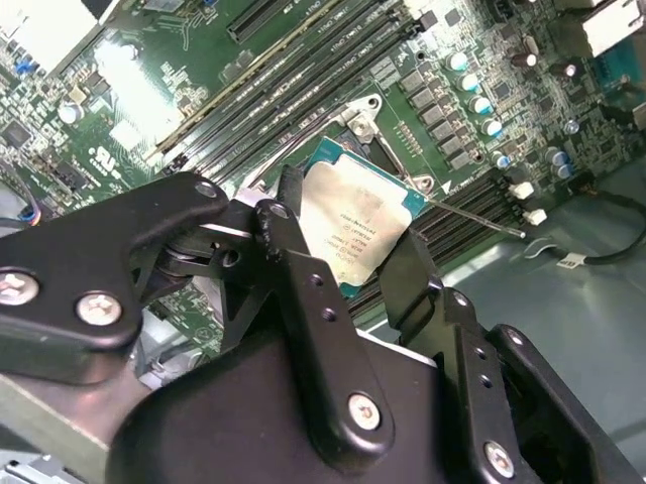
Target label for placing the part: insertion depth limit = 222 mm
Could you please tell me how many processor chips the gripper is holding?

The gripper is holding one processor chip.

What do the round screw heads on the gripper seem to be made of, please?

They seem to be made of metal.

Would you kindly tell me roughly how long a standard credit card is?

A standard credit card is about 8.6 centimetres long.

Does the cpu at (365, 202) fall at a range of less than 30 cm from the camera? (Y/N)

Y.

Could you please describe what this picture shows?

A black robotic gripper is holding a computer processor over a green circuit board with memory slots and many small components.

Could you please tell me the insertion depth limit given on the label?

222 mm

